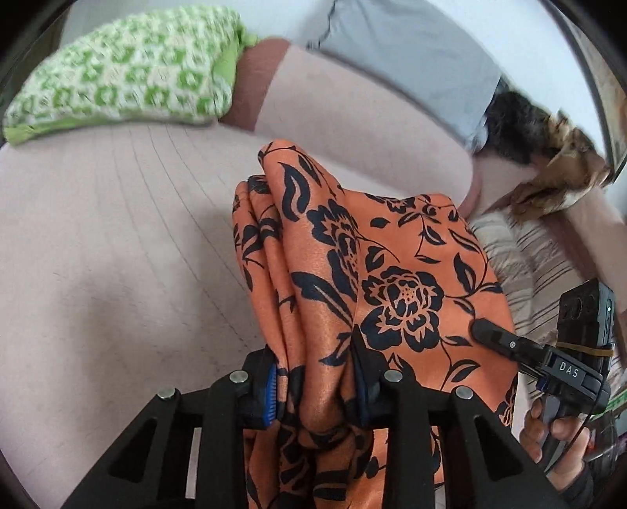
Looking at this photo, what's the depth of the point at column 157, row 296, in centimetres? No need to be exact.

around 17 centimetres

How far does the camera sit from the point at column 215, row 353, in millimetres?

around 167 millimetres

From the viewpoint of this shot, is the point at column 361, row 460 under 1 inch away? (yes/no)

no

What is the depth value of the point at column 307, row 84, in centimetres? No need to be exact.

around 42 centimetres

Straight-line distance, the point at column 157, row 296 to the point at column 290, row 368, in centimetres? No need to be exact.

around 14 centimetres

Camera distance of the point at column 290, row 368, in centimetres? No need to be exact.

around 9 centimetres

